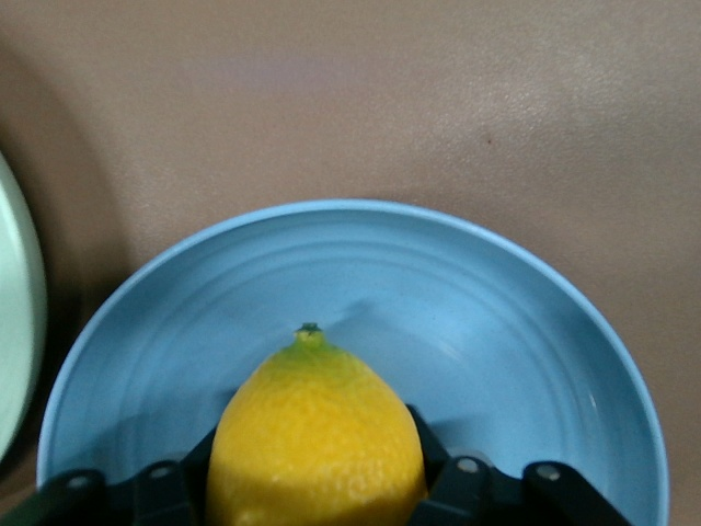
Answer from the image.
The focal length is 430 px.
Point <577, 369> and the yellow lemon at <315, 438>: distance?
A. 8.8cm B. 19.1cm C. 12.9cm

A

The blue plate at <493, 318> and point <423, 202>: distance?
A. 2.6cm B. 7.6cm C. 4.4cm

C

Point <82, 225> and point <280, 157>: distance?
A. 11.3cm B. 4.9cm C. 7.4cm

C

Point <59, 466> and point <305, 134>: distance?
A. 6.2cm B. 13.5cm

B

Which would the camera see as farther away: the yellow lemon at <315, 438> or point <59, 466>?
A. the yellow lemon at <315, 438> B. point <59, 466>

B

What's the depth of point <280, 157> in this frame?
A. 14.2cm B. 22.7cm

A

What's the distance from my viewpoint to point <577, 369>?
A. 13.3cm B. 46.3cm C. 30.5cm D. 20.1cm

A

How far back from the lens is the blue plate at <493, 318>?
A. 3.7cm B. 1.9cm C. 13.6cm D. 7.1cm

C

